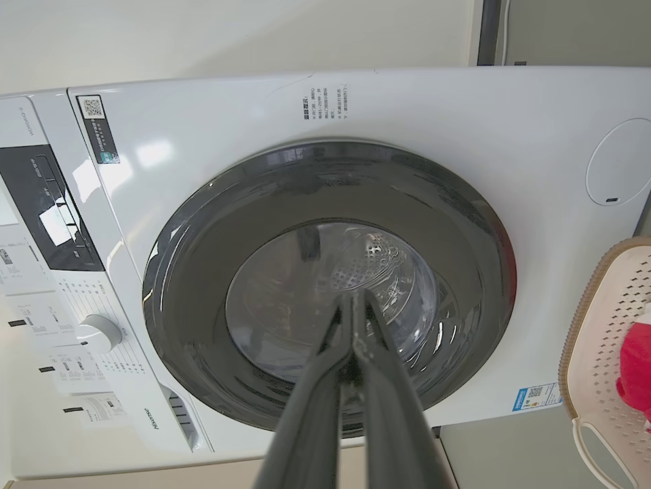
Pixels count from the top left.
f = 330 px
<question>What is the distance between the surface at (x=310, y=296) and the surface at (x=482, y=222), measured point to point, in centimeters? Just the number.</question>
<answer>28.1</answer>
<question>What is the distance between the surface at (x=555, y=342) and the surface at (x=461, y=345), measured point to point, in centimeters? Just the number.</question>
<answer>24.0</answer>
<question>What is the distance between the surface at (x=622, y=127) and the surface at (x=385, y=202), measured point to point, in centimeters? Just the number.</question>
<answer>36.5</answer>
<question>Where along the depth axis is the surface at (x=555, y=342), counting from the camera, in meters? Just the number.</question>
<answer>0.604</answer>
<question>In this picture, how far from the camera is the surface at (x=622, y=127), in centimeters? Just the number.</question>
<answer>44.4</answer>
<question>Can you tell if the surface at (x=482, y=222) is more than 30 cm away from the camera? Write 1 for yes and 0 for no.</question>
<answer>1</answer>
